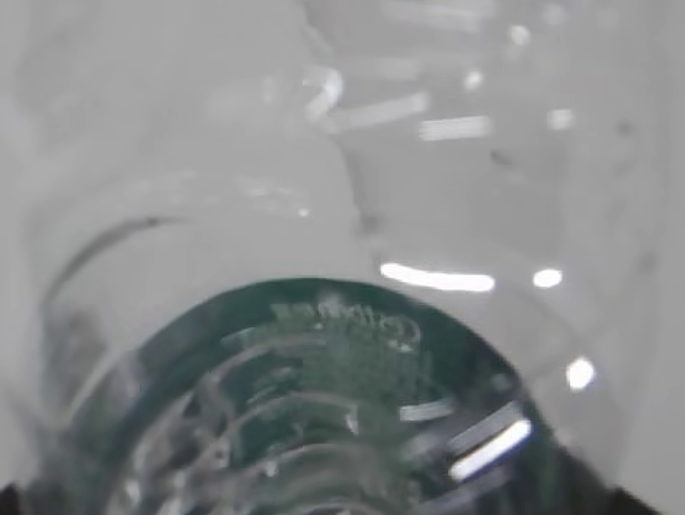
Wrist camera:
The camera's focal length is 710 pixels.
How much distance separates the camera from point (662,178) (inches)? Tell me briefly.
14.1 in, roughly.
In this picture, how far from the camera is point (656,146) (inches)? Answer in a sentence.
That's 14.4 in.
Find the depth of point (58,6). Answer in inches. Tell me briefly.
Somewhere near 13.1 in.
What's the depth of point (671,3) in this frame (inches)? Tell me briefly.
Estimated at 14.9 in.
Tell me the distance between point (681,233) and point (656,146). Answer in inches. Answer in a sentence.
My estimate is 1.8 in.
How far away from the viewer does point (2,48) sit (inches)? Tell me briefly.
Approximately 12.6 in.
